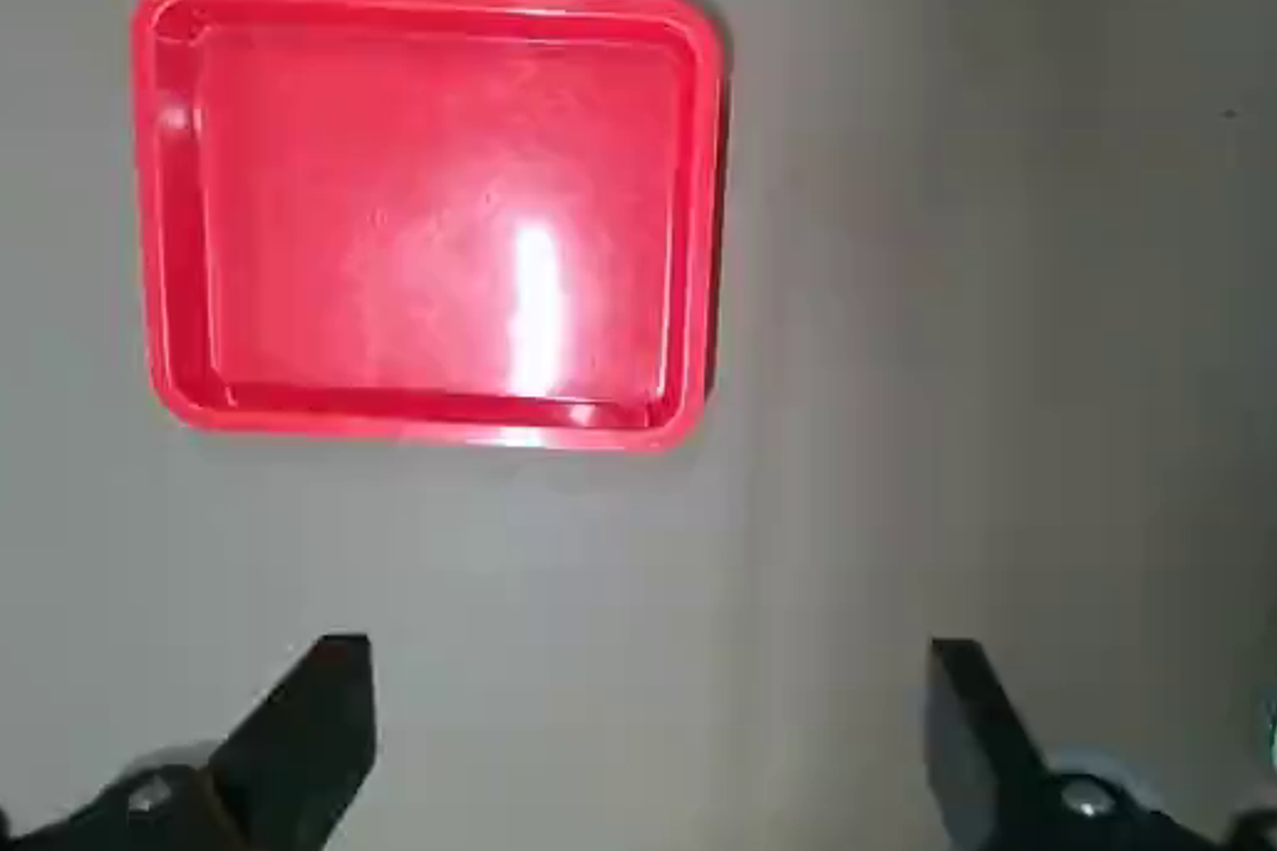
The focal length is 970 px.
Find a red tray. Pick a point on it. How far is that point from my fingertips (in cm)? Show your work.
Where the fingertips would meet: at (657, 653), depth ≈ 15.6 cm
Red tray: at (425, 197), depth ≈ 57.8 cm
Forward = object depth − fingertip depth = 57.8 − 15.6 = 42.2 cm
Right of the fingertips ≈ -16.2 cm
Down from the fingertips ≈ -13.7 cm
Straight-line distance = √(forward² + right² + down²) = √(42.2² + (-16.2)² + (-13.7)²) = 47.2 cm
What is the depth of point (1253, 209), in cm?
58.4
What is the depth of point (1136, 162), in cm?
57.9
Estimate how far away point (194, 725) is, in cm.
64.3
